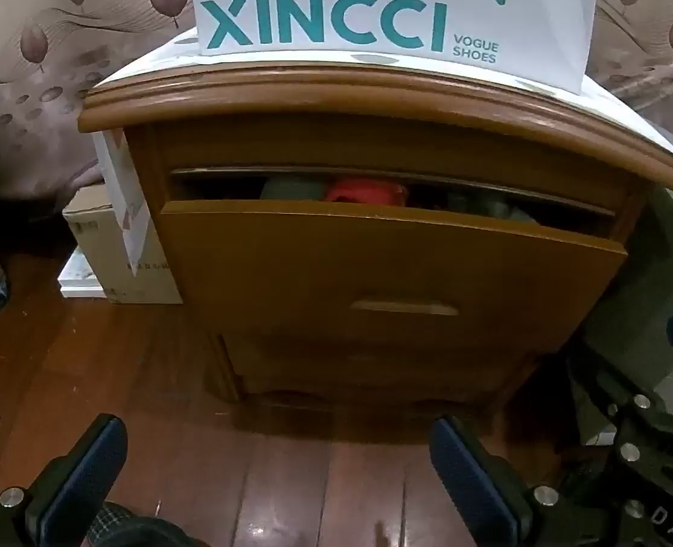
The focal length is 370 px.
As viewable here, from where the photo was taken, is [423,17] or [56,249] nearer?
[423,17]

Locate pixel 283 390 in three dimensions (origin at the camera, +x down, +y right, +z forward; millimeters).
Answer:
(179, -79, 548)

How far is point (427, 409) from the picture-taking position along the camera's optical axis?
21.08 inches

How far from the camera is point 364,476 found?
0.460 m

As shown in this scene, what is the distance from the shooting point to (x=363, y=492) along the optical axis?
0.443 meters

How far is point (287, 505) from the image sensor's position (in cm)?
42.4

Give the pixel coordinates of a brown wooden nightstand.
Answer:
[377,100]

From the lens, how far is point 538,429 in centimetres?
50.7

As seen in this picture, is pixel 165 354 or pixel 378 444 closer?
pixel 378 444

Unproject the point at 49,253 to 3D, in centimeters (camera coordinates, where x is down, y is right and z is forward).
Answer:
(-7.1, -73.3, 75.4)

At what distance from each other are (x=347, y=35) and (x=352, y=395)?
454 mm

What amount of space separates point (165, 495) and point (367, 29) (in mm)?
587

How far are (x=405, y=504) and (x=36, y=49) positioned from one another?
1.024 metres

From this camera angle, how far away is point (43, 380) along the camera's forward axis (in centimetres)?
51.1

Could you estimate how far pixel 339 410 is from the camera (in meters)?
0.530

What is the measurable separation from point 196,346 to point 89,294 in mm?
297

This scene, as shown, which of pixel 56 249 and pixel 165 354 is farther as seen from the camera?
pixel 56 249

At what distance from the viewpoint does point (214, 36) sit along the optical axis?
24.6 cm
